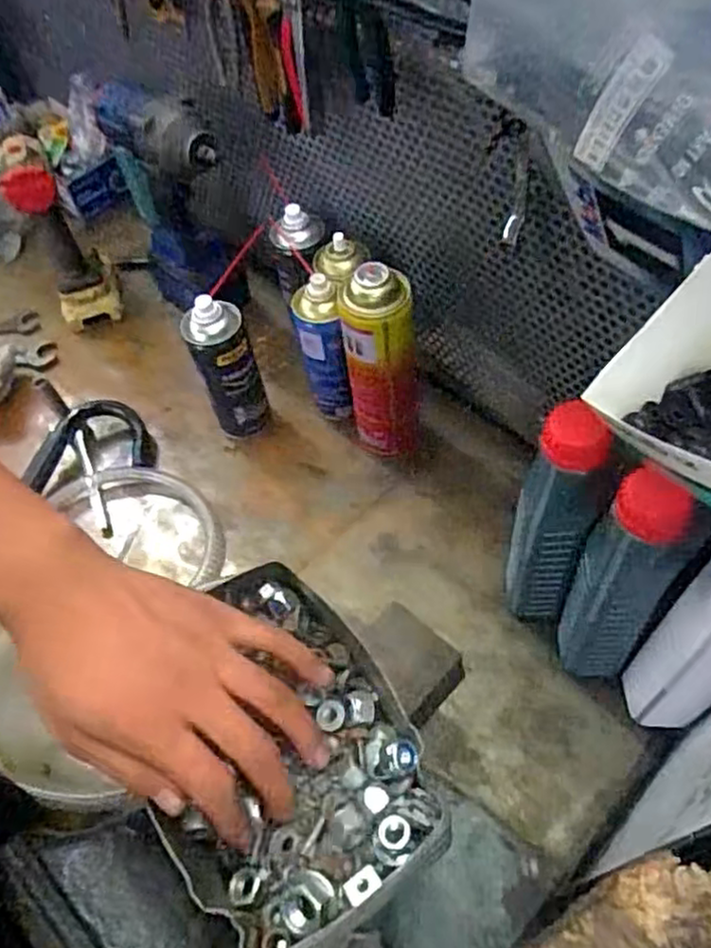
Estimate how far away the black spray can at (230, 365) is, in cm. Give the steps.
Edge pixels: (198, 295), (257, 432)
Actual span ≈ 16.3 cm
Span in the image = √((257 - 198)² + (432 - 295)²) = 149 px
Focal length ≈ 710 px
Depth = focal length · actual span / span in the image = 710 · 16.3 / 149 = 77.7 cm
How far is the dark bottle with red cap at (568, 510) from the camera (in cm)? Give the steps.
Edge pixels: (593, 408), (518, 619)
Actual span ≈ 17.9 cm
Span in the image = √((593 - 518)² + (619 - 408)²) = 224 px
Depth = focal length · actual span / span in the image = 710 · 17.9 / 224 = 56.7 cm
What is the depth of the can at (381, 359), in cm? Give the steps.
Edge pixels: (369, 260), (399, 457)
Actual span ≈ 20.7 cm
Span in the image = √((399 - 369)² + (457 - 260)²) = 199 px
Depth = focal length · actual span / span in the image = 710 · 20.7 / 199 = 73.9 cm
